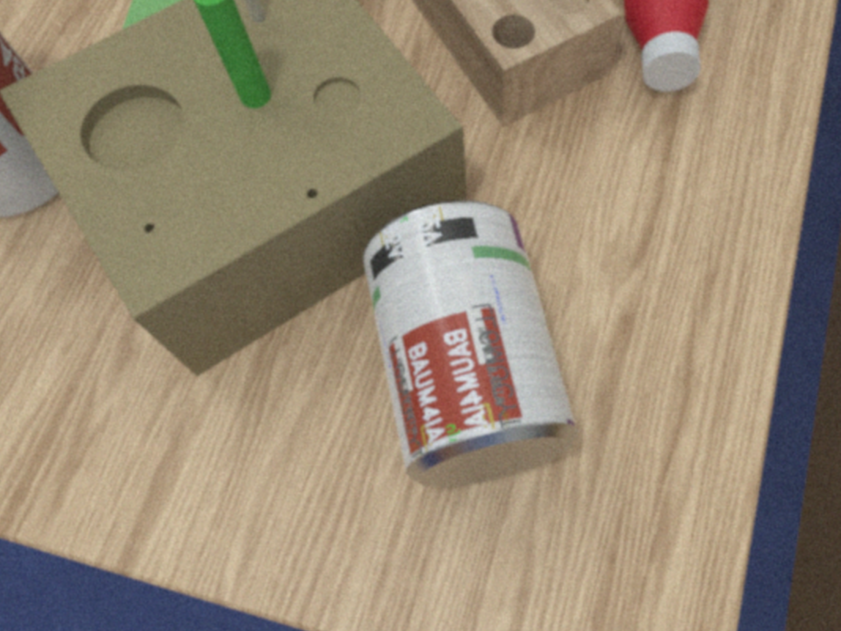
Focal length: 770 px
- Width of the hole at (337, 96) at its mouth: 21 mm
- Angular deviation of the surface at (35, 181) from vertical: 0 degrees
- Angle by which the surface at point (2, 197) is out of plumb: 0 degrees
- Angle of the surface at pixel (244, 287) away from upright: 0 degrees
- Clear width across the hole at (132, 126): 46 mm
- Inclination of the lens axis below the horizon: 66 degrees
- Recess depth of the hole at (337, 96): 3 mm
